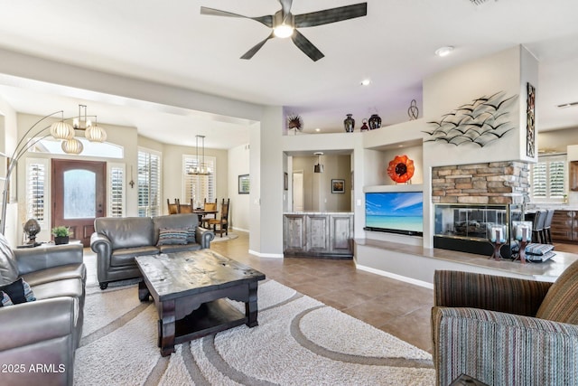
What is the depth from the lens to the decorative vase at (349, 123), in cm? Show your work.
Edge pixels: (349, 113), (349, 132)
Physical size across the line of sight ≈ 37.8 cm
Size in the image = 132 - 113 = 19 px
Focal length ≈ 280 px
Depth = focal length · physical size / size in the image = 280 · 37.8 / 19 = 557.1 cm
